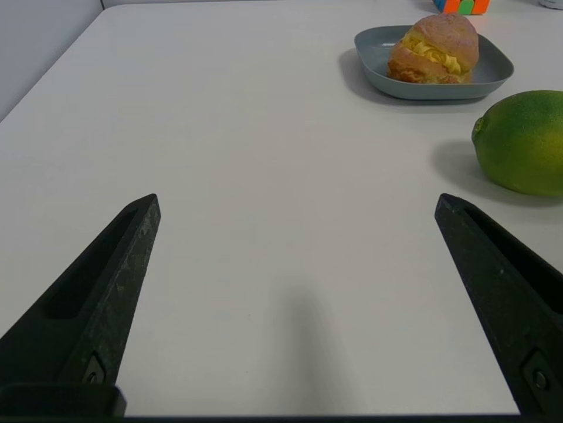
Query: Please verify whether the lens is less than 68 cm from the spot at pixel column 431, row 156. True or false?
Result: true
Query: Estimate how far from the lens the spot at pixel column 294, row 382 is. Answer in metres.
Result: 0.168
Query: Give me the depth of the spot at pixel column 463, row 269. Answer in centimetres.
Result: 10.9
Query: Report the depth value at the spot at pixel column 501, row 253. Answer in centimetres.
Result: 9.4
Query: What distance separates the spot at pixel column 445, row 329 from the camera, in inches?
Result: 7.3
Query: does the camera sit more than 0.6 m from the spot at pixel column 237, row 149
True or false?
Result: false
